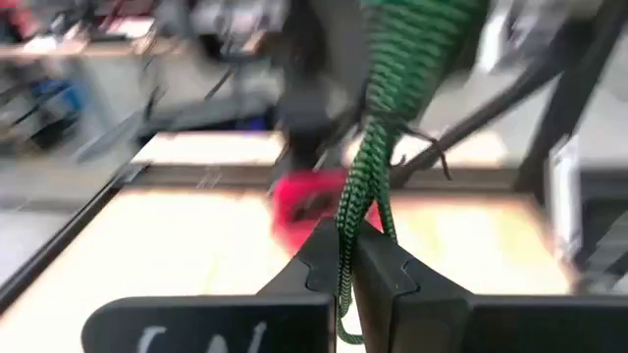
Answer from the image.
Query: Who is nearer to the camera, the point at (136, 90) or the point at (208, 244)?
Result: The point at (208, 244).
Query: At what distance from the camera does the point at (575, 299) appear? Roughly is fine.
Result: 37 mm.
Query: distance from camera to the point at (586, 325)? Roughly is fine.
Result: 36 mm.
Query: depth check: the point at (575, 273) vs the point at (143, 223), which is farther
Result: The point at (143, 223).
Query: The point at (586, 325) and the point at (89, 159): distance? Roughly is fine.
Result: 2970 mm.
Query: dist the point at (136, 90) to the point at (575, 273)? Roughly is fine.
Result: 3598 mm.
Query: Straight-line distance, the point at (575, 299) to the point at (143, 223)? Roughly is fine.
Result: 588 mm.
